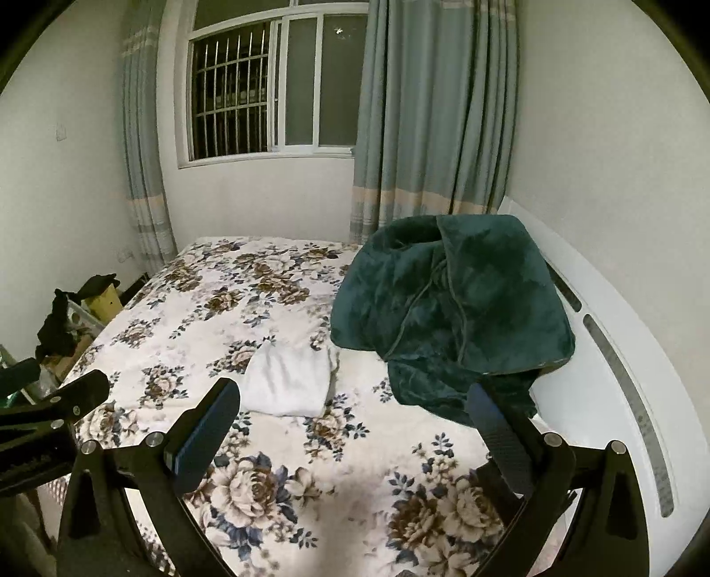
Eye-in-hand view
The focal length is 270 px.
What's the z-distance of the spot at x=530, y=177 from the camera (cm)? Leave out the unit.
107.9
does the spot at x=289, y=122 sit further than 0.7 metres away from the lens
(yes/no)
yes
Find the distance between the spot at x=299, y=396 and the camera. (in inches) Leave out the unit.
28.3
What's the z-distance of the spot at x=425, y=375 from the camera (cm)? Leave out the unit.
80.7
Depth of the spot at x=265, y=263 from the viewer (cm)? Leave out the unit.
135.8
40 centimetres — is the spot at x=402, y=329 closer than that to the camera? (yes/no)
no
